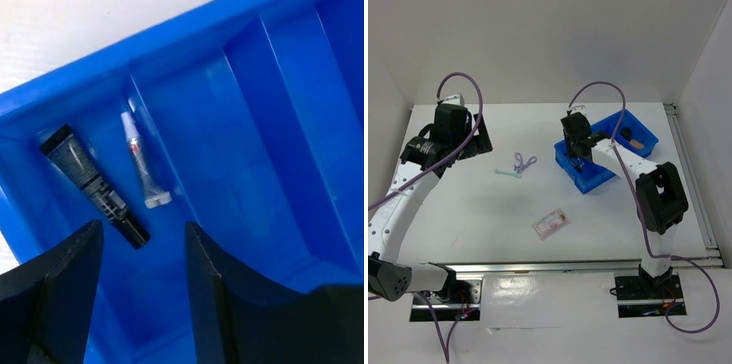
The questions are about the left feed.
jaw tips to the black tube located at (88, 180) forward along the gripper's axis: 0.070 metres.
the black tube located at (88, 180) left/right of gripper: Left.
